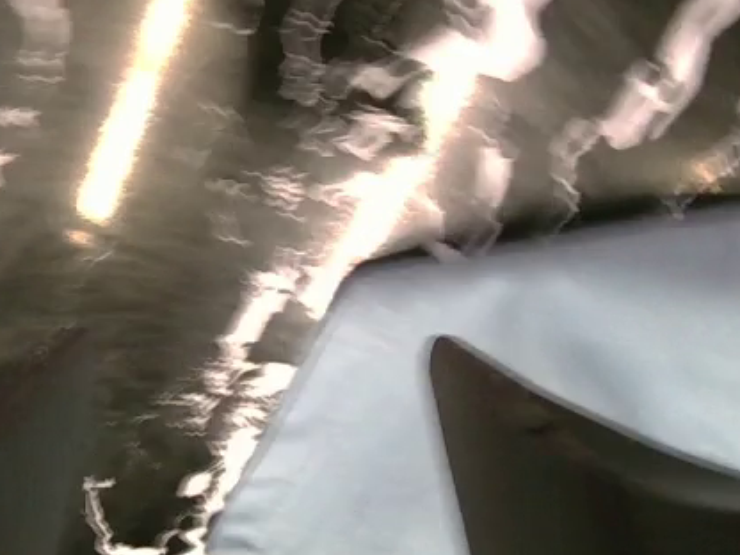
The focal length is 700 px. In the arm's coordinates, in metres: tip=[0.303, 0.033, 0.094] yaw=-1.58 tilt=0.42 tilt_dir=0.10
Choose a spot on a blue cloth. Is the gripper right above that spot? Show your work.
Blue cloth: at (689, 331)
Spot straight below the gripper: (279, 204)
Gap right in the picture ≈ 0.143 m
Gap up in the picture ≈ -0.041 m
Picture right, in the arm's axes = (cos(yaw), sin(yaw)) = (cos(-1.58), sin(-1.58)) = (-0.009, -1.000)
Picture up, in the arm's axes = (-sin(yaw), cos(yaw)) = (1.000, -0.009)
Move = gap right × picture right + gap up × picture up = 0.143 × (-0.009, -1.000) + (-0.041) × (1.000, -0.009) = (-0.042, -0.143) m
Target = tip + move = (0.303, 0.033) + (-0.042, -0.143) = (0.261, -0.110) m
Length of the move = √((-0.042)² + (-0.143)²) = 0.149 m
Lined up (within 0.02 m)? 0.149 ≥ 0.02, so no
